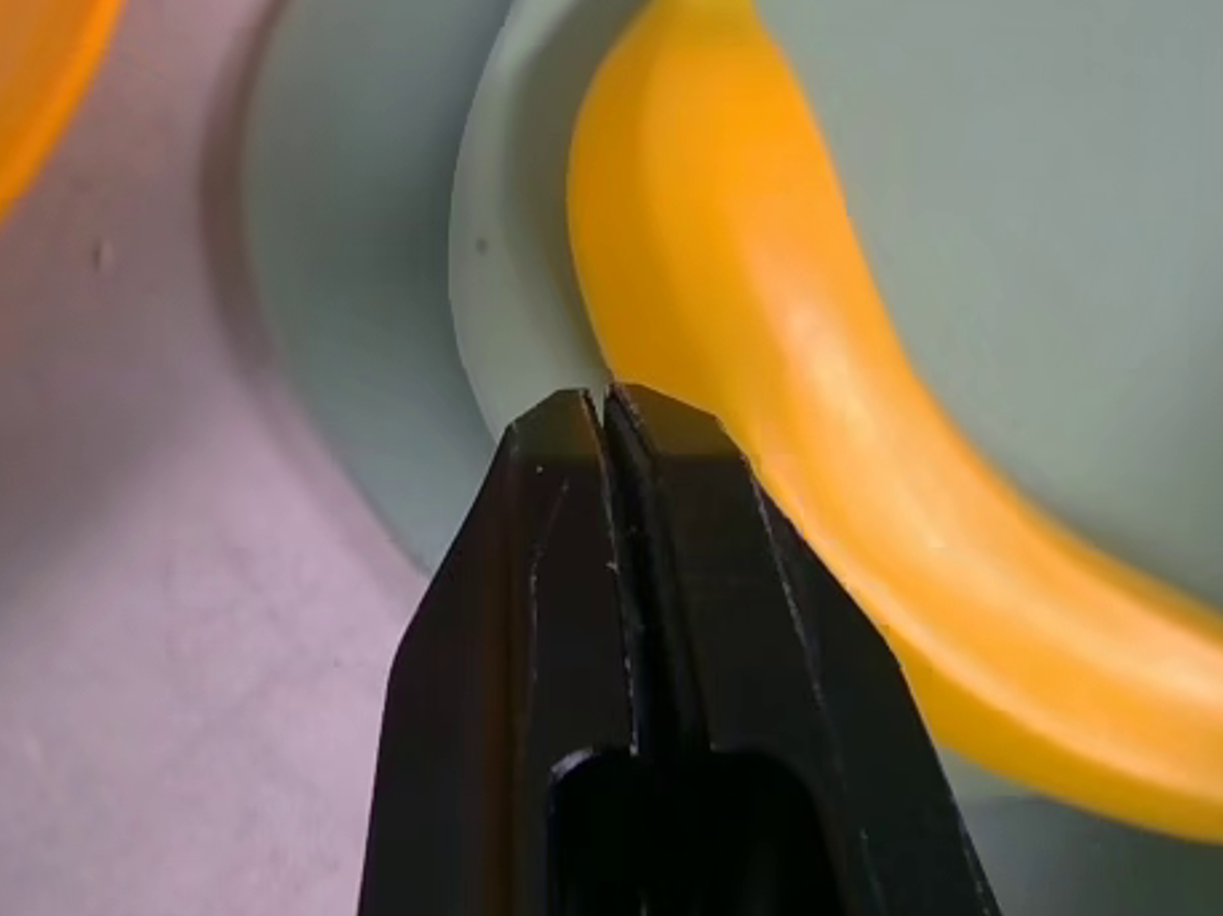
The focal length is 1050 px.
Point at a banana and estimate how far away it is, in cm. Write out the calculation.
Position in the image: (1066, 671)
Edge pixels: (617, 47), (1208, 839)
Span in the image = √((1208 − 617)² + (839 − 47)²) = 988 px
Actual span ≈ 13.9 cm
Distance from the camera = focal length × actual span / span in the image = 1050 × 13.9 / 988 = 14.8 cm
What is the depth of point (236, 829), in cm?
15.0
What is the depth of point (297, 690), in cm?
15.1
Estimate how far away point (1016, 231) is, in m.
0.164
